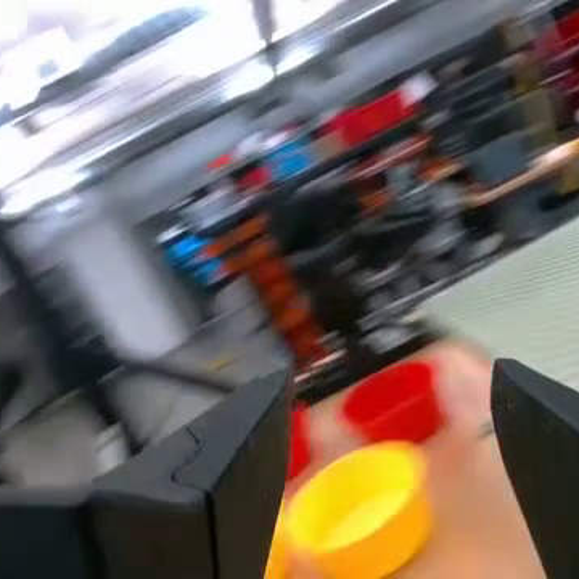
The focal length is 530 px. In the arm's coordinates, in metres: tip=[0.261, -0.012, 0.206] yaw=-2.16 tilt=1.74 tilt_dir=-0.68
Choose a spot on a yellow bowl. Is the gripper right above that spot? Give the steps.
Yellow bowl: at (361, 499)
Where the gripper would land: below the image
Error right in the image ≈ -0.086 m
Error up in the image ≈ 0.308 m
Image right, in the arm's axes = (cos(yaw), sin(yaw)) = (cos(-2.16), sin(-2.16)) = (-0.556, -0.831)
Image up, in the arm's axes = (-sin(yaw), cos(yaw)) = (0.831, -0.556)
Move = error right × image right + error up × image up = -0.086 × (-0.556, -0.831) + 0.308 × (0.831, -0.556) = (0.304, -0.100) m
Goal = tip + move = (0.261, -0.012) + (0.304, -0.100) = (0.565, -0.112) m
Distance to move = √(0.304² + (-0.100)²) = 0.320 m
Lined up (within 0.02 m)? 0.320 ≥ 0.02, so no
